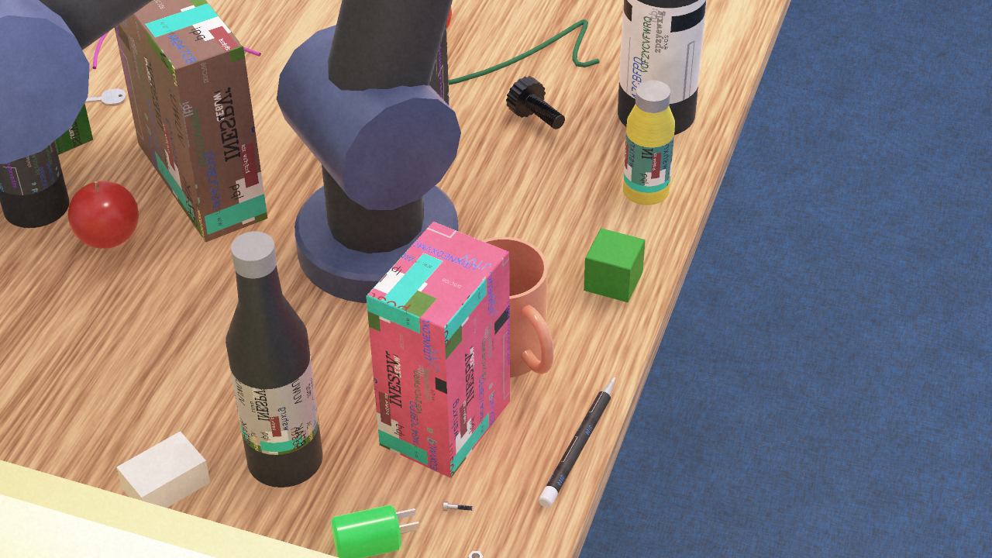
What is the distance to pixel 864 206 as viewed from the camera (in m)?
2.77

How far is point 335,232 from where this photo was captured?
1442 mm

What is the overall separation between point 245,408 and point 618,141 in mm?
517

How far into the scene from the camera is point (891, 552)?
226.7 cm

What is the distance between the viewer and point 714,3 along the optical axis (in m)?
1.75

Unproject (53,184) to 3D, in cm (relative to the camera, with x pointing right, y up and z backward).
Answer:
(-39.8, 8.5, -149.8)

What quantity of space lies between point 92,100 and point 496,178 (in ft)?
1.36

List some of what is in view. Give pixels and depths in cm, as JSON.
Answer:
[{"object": "bolt", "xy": [532, 101], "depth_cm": 160.1}, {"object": "block", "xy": [614, 265], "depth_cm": 141.6}]

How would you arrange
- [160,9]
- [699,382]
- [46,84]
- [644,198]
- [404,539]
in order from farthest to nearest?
[699,382] → [644,198] → [160,9] → [404,539] → [46,84]

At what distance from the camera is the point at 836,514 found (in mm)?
2314

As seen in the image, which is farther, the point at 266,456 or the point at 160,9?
the point at 160,9

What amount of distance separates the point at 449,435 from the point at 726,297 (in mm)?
1410

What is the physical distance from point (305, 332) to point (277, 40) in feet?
1.88

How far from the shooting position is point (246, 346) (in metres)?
1.20

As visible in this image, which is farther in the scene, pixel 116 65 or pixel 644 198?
pixel 116 65

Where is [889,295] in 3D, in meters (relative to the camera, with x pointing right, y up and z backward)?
(0.617, -0.026, -2.617)

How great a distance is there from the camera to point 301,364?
1223 mm

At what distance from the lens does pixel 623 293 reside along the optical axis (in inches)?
56.48
